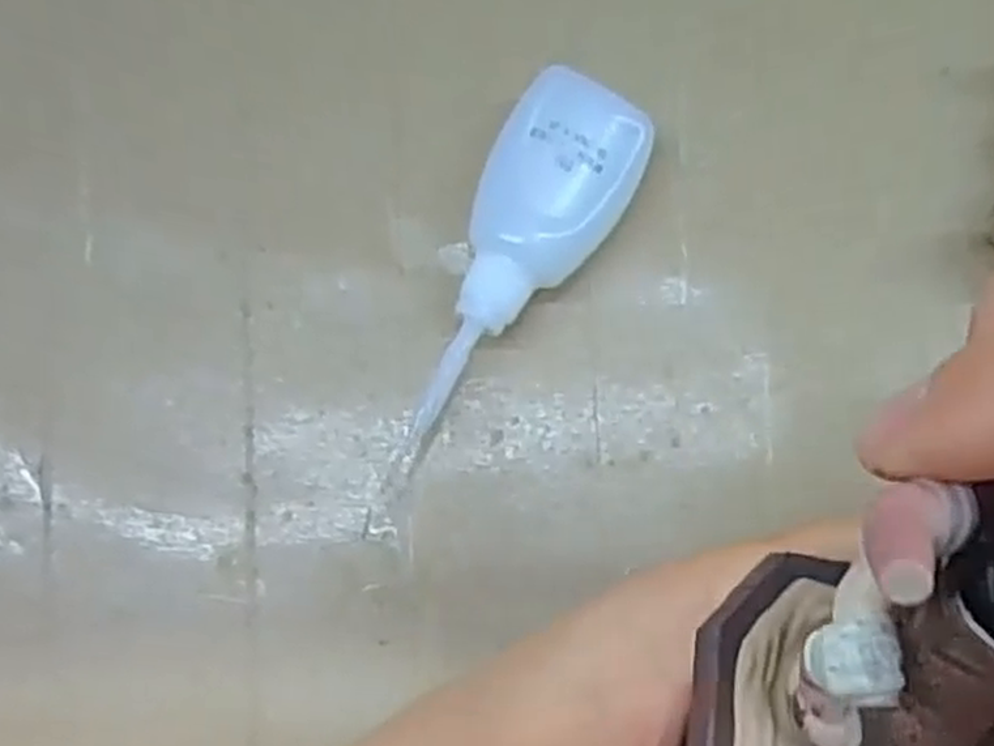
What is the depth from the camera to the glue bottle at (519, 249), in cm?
24.8
